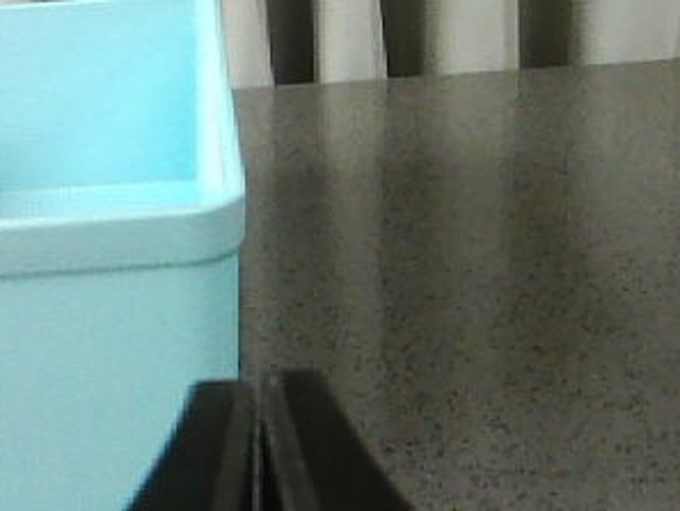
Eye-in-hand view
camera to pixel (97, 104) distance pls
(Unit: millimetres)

Around 567 millimetres.

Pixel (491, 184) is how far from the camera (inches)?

Around 22.5 inches.

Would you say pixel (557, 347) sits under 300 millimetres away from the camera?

Nope.

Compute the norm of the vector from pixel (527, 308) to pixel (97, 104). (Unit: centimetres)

Around 25.3 centimetres.

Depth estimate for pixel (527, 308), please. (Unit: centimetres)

Around 44.2 centimetres.

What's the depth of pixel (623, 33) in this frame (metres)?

Around 0.758 metres.

